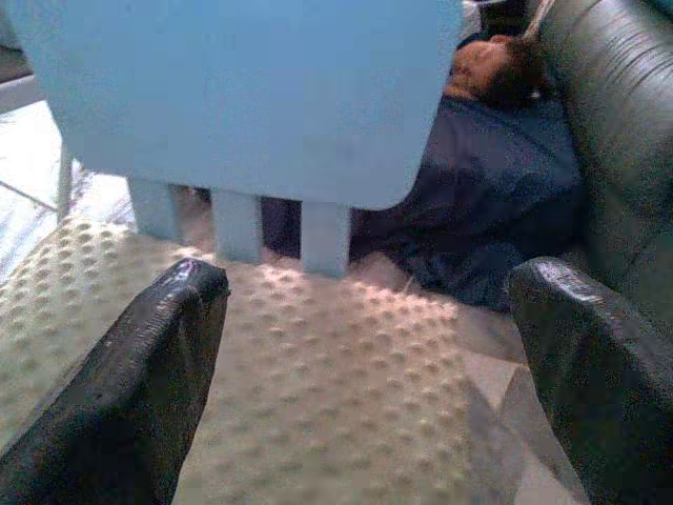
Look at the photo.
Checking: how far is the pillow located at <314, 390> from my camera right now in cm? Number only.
28.7
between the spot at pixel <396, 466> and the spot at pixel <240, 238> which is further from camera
spot at pixel <240, 238>
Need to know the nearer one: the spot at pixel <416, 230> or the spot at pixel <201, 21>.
spot at pixel <201, 21>
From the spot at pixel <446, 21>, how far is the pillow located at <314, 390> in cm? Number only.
25.8
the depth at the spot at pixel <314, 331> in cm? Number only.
32.4
